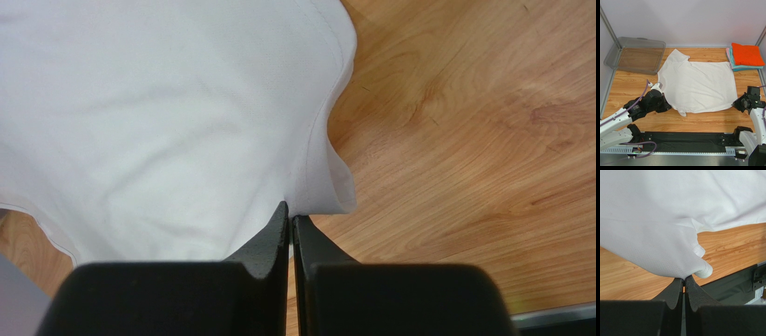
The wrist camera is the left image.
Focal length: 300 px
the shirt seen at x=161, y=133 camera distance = 10.0 in
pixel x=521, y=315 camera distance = 7.7 in
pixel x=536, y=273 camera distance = 7.0 in
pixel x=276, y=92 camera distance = 7.5 in
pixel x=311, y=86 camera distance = 7.1 in
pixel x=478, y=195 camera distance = 6.7 in
